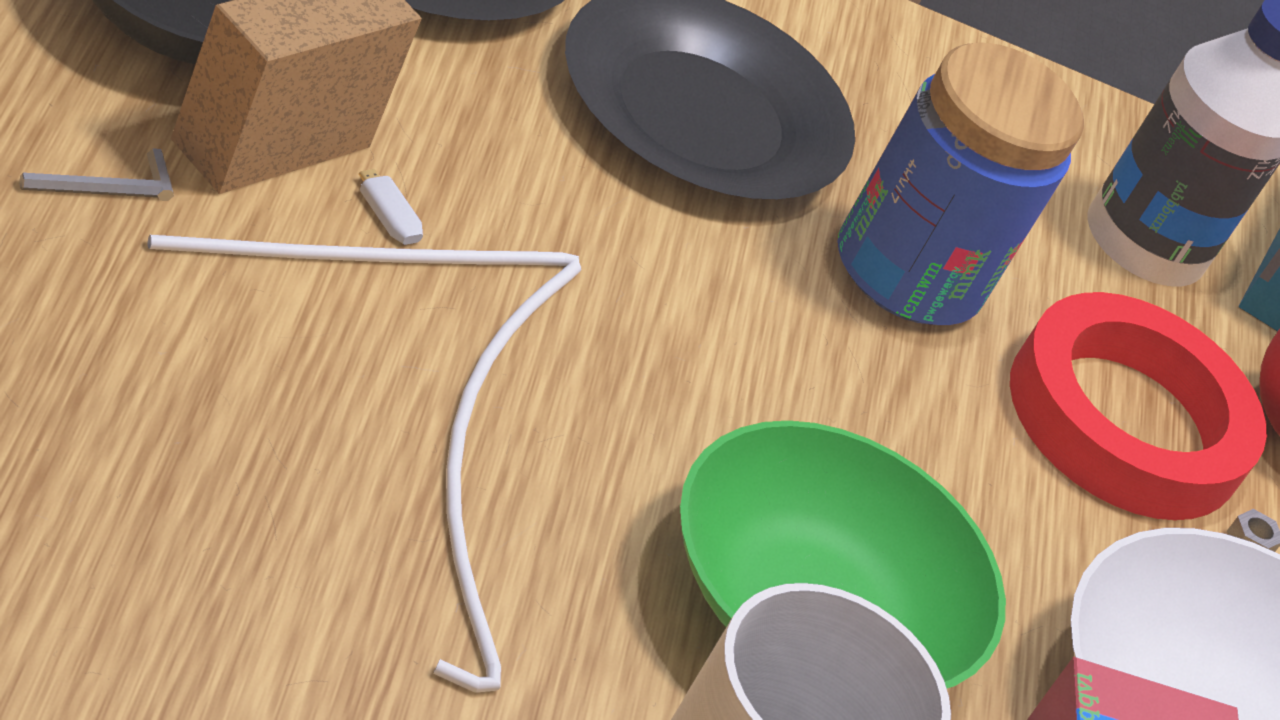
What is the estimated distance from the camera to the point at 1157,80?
285.4 cm

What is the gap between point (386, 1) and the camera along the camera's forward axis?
1165 mm

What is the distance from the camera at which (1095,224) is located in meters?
1.357

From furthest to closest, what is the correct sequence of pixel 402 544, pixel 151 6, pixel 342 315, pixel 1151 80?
1. pixel 1151 80
2. pixel 151 6
3. pixel 342 315
4. pixel 402 544

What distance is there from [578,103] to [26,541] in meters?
0.381

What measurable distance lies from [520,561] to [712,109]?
308mm

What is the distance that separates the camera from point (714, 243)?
4.111 ft

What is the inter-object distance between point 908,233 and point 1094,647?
20.1 centimetres

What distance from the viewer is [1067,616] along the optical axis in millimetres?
1170

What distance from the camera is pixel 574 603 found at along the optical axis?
3.534 ft

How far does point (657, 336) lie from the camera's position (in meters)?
1.198

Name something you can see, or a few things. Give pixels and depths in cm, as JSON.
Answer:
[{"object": "jar", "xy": [960, 184], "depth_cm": 120.6}, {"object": "plug", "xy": [391, 207], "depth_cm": 118.1}]

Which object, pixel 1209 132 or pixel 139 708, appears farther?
pixel 1209 132

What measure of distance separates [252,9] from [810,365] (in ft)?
0.910

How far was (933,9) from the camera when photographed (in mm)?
2797

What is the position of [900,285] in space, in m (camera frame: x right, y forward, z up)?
(0.112, 1.246, 0.032)

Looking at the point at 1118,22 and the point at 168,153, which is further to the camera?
the point at 1118,22

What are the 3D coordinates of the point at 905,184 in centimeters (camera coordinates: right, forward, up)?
(11.2, 122.4, 7.4)
